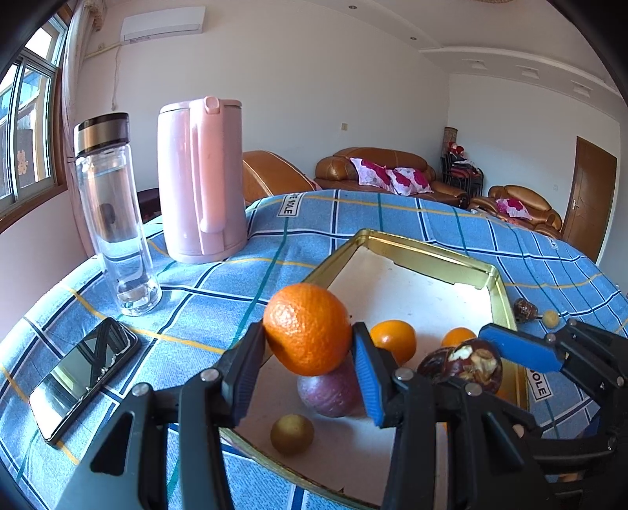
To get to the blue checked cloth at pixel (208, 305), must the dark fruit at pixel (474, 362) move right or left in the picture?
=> left
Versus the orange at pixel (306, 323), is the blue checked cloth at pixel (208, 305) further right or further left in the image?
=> left
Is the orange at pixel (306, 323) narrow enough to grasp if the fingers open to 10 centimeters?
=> yep
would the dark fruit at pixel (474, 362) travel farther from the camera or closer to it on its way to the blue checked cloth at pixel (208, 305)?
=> farther
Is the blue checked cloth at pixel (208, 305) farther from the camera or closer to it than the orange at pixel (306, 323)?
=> farther
